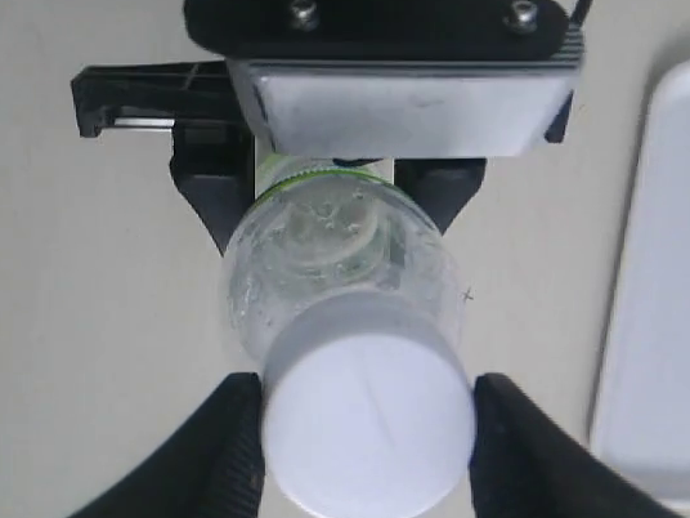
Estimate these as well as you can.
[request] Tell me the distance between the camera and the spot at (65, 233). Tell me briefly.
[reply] I'd estimate 320 millimetres.
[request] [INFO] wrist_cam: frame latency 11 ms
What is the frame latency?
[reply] The frame latency is 11 ms.
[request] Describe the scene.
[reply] Two dark fingers at the bottom grip the round white cap of a clear container, while another black and silver gripper at the top holds the container's other end. Behind them is a plain, light greyish surface. Part of a white, tray-like object with rounded corners is visible on the right.
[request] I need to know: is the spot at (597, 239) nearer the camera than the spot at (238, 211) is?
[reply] No.
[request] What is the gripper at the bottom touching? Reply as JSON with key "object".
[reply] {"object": "white round cap"}
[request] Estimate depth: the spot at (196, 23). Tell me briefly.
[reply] Around 131 millimetres.
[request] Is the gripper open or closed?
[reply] Partly open, closed around an object
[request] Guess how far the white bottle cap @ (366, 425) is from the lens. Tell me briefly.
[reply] I'd say 99 millimetres.
